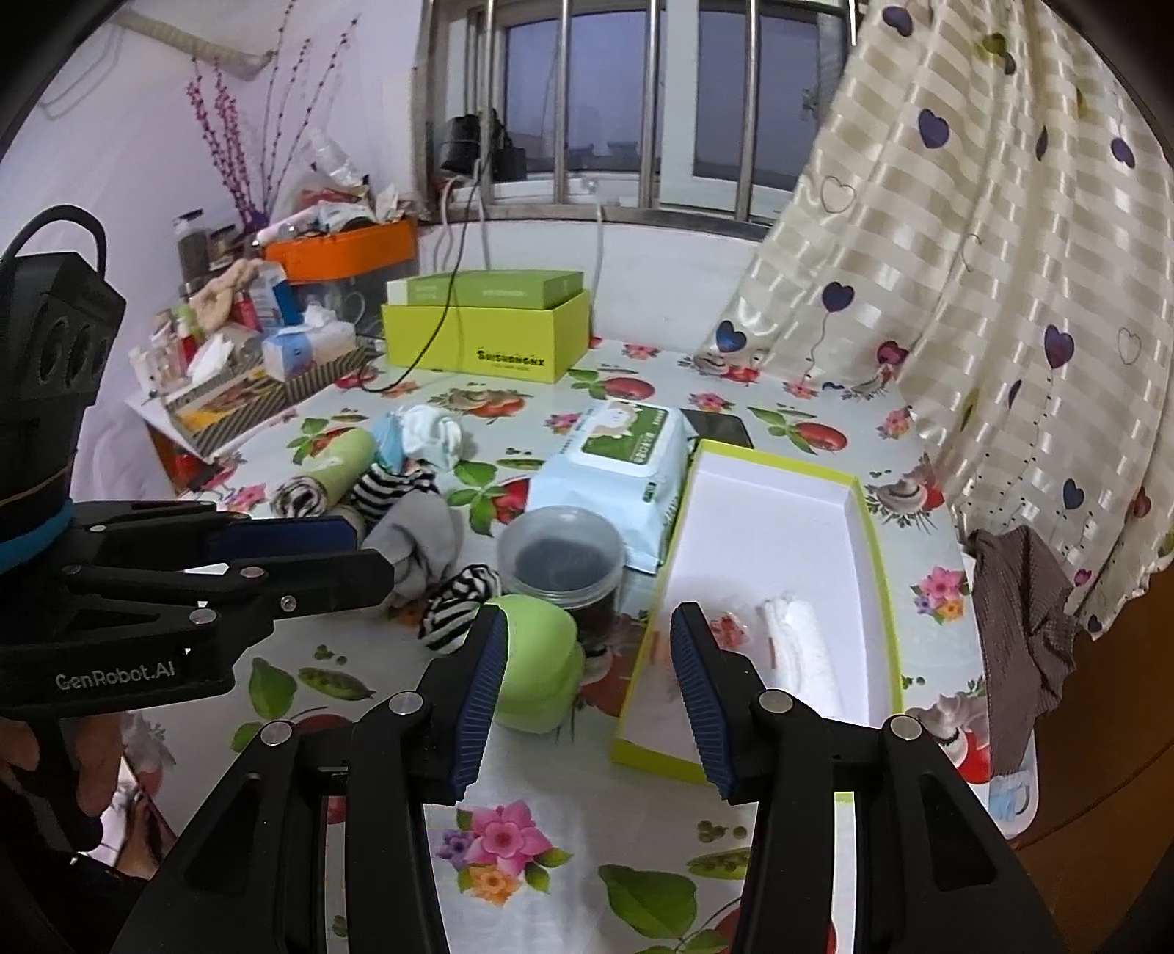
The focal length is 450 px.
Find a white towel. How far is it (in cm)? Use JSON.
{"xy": [800, 650], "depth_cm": 22.3}
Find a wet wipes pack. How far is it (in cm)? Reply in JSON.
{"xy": [621, 461], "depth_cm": 30.4}
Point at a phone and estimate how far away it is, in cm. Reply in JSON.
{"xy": [727, 428], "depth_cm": 46.2}
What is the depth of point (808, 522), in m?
0.36
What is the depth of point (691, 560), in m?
0.32
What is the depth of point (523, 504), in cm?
36.7
